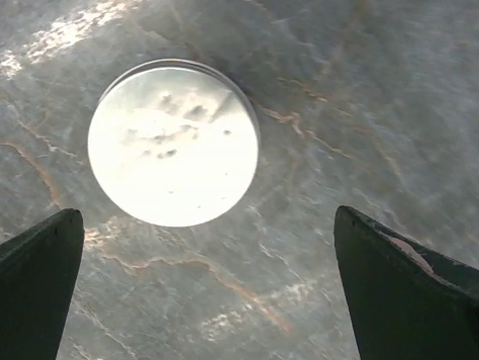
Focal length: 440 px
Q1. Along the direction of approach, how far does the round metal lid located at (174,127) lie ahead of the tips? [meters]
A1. 0.065

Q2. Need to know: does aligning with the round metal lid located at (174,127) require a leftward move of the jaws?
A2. yes

